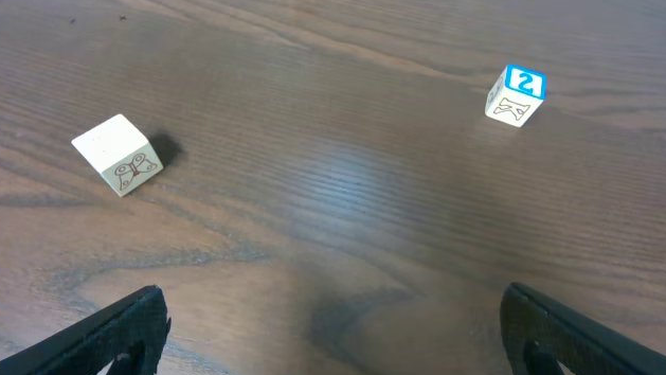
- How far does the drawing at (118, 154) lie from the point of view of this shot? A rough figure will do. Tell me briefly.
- The drawing at (118, 154) sits about 19 cm away.
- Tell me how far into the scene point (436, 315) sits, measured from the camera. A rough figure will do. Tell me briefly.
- Roughly 19 cm from the viewpoint.
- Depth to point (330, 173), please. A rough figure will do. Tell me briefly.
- Depth: 23 cm.
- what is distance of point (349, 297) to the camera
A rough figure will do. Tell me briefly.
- It's about 19 cm away.
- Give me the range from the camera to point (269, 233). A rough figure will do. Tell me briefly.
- I'd estimate 20 cm.
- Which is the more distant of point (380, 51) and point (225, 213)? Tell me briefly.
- It's point (380, 51).
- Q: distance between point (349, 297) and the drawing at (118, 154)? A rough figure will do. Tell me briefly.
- I get 15 cm.
